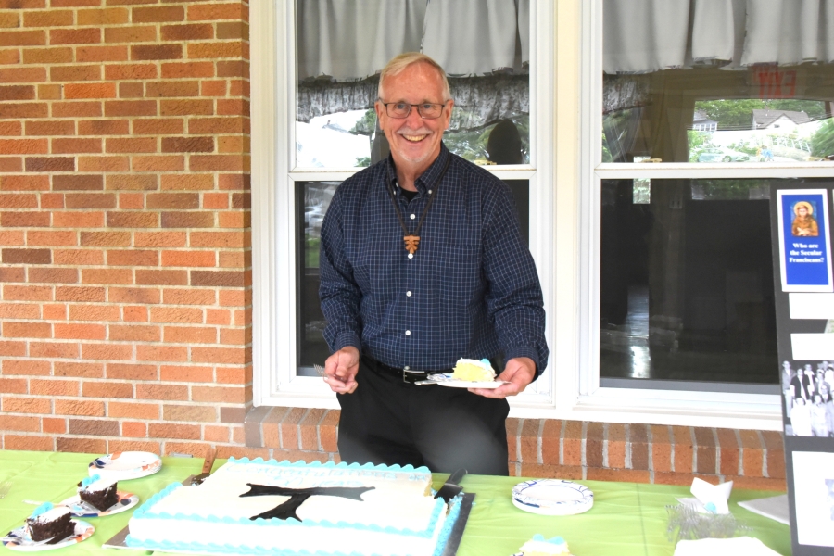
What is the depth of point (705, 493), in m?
1.620
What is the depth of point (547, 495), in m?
1.668
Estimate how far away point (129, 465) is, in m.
1.908
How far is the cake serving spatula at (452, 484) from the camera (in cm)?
167.8
